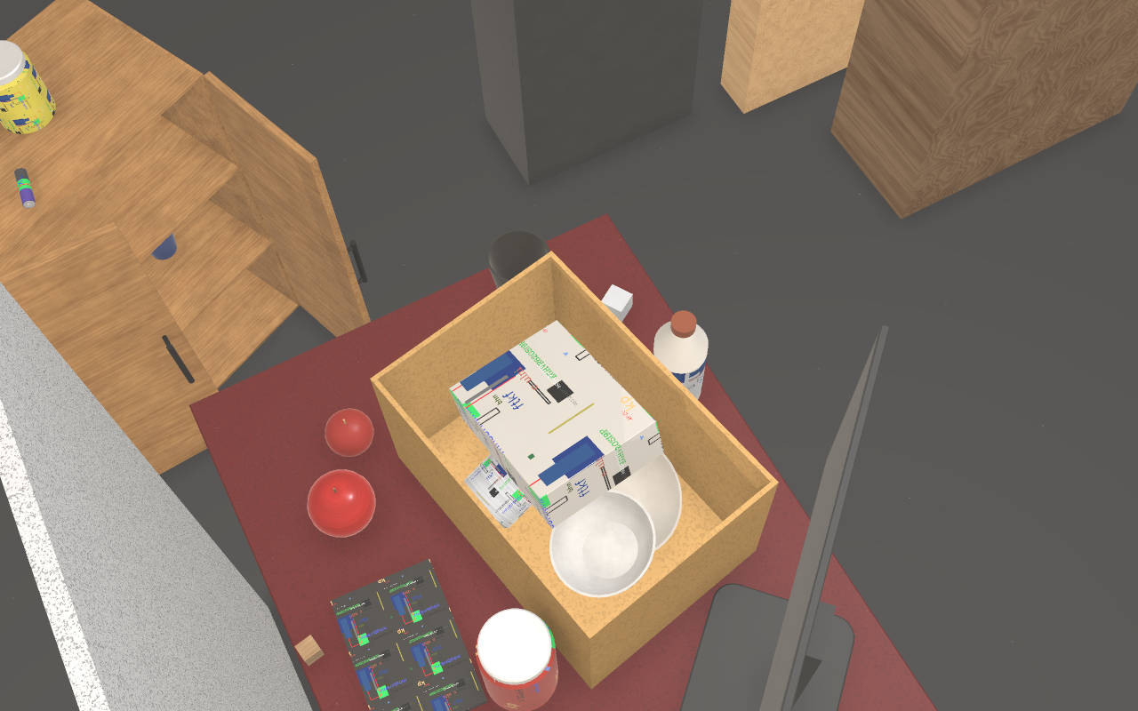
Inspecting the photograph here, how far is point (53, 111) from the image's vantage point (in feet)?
6.343

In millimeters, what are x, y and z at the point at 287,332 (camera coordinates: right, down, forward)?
(-586, -47, 2587)

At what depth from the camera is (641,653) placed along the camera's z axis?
4.756 feet

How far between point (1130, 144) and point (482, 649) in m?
2.122

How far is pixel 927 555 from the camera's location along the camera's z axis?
2332 millimetres

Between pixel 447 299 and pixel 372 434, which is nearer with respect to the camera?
pixel 372 434

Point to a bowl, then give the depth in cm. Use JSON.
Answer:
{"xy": [604, 546], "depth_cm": 141.3}

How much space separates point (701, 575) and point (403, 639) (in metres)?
0.359

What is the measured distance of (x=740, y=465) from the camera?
135.5cm

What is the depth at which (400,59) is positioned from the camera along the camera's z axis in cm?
292.7

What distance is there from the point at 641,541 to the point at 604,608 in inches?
4.89

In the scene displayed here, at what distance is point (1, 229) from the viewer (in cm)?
184.4

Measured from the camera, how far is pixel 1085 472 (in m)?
2.402

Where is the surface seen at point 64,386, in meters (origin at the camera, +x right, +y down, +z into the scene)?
(-0.551, 0.033, 1.356)

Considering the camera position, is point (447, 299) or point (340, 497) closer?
point (340, 497)

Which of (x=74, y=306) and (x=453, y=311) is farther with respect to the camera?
(x=74, y=306)

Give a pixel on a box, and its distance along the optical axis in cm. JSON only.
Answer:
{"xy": [556, 422], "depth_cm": 135.6}

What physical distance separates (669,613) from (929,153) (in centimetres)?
140.8

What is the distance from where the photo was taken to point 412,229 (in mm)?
2700
